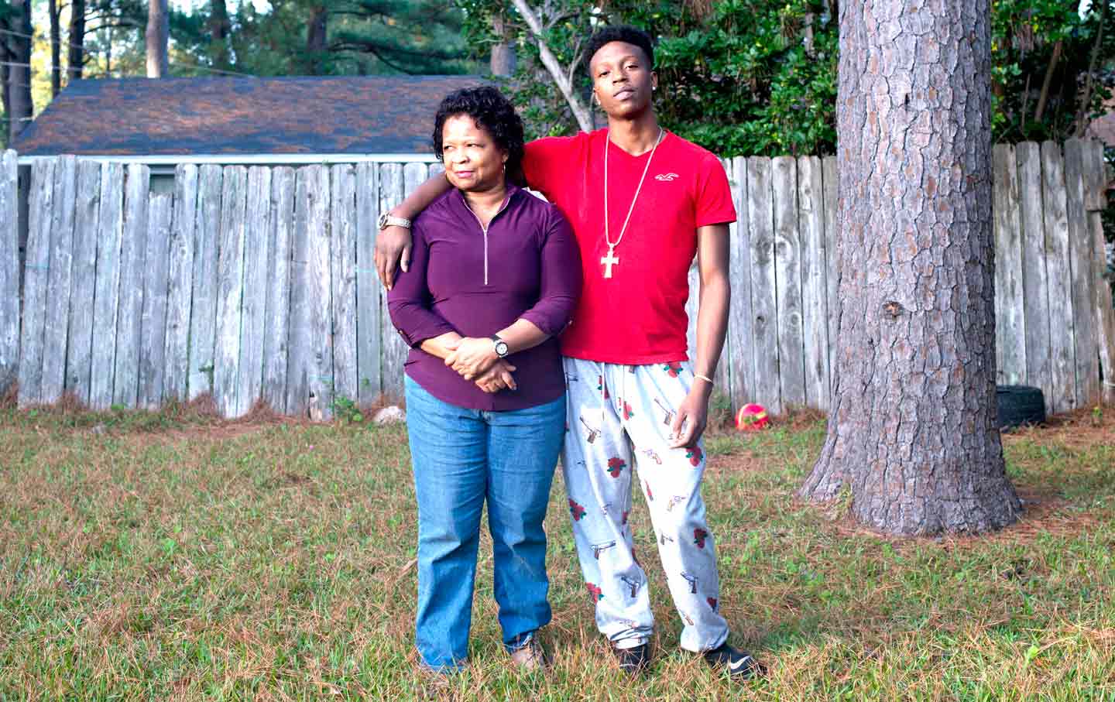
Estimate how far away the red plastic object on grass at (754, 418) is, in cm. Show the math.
Edges: (735, 417), (769, 417)
Actual span ≈ 24.4 cm
Span in the image = 769 - 735 = 34 px
Focal length ≈ 1070 px
Distance = focal length · actual span / span in the image = 1070 · 24.4 / 34 = 767.9 cm
